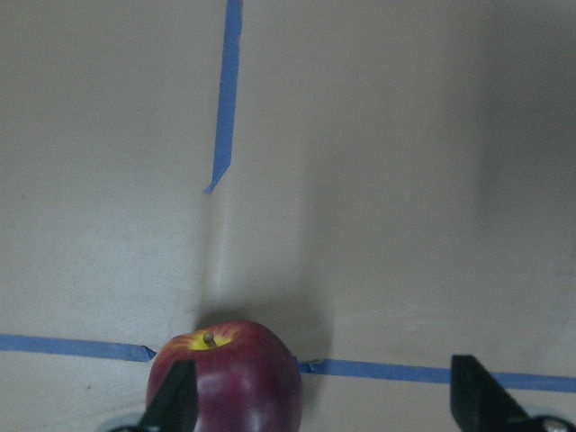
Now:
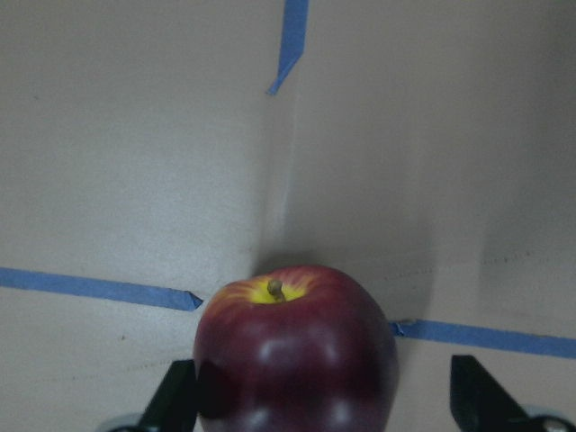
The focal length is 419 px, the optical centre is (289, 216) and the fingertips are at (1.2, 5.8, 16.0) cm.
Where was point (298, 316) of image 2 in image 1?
[222, 358]
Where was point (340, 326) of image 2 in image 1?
[253, 364]
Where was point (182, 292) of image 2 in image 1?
[139, 346]
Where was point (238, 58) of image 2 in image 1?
[183, 167]
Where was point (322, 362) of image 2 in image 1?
[239, 392]
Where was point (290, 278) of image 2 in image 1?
[222, 330]
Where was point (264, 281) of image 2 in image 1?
[201, 333]
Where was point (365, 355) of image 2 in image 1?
[272, 386]
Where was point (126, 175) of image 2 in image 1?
[94, 254]
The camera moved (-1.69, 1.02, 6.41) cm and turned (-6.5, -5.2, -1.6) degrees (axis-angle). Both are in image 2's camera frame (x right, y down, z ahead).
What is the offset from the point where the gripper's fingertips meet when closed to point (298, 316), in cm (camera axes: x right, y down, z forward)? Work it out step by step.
Same point in image 1: (222, 358)
Lens distortion: small
Corrected for the turn = (222, 358) rotated by (6.5, 5.2, 1.6) degrees = (259, 304)
Parallax in x = 259 - 298 = -39 px
Pixels from centre = 259 - 289 = -30 px
Depth = (focal length * move right - pixels from centre * move ahead) / parallax = (419 * (-1.69) - (-30) * 6.41) / (-39) = (-708.11 - (-192.3)) / (-39) = -515.81 / (-39) = 13.2 cm
Right of the camera = (x - centre x) * depth / focal length = (298 - 289) * 13.2 / 419 = 0.3 cm
Down from the camera = (y - centre y) * depth / focal length = (316 - 216) * 13.2 / 419 = 3.2 cm
From the fingertips = (right, down, depth) - fingertips = (0.3, 3.2, 13.2) - (1.2, 5.8, 16.0) = (-0.9, -2.6, -2.8) cm
If I closed now, would that point be between the fingertips? no
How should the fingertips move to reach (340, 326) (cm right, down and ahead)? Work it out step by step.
Same point in image 1: (253, 364)
Lens distortion: small
Corrected for the turn = (253, 364) rotated by (6.5, 5.2, 1.6) degrees = (288, 311)
Parallax in x = 288 - 340 = -52 px
Pixels from centre = 288 - 289 = -1 px
Depth = (focal length * move right - pixels from centre * move ahead) / parallax = (419 * (-1.69) - (-1) * 6.41) / (-52) = (-708.11 - (-6.41)) / (-52) = -701.7 / (-52) = 13.5 cm
Right of the camera = (x - centre x) * depth / focal length = (340 - 289) * 13.5 / 419 = 1.6 cm
Down from the camera = (y - centre y) * depth / focal length = (326 - 216) * 13.5 / 419 = 3.5 cm
From the fingertips = (right, down, depth) - fingertips = (1.6, 3.5, 13.5) - (1.2, 5.8, 16.0) = (0.4, -2.3, -2.5) cm
If I closed now, would that point be between the fingertips? no
